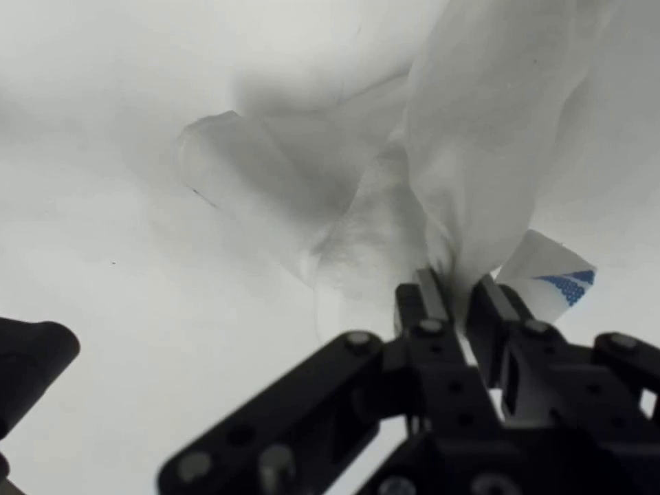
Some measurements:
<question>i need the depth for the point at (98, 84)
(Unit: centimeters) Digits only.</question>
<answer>38.0</answer>
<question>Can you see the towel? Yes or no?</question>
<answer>yes</answer>
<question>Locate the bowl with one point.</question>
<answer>not in frame</answer>
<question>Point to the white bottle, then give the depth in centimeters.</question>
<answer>can't see any white bottle</answer>
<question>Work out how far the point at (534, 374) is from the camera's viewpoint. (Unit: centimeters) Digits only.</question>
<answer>10.8</answer>
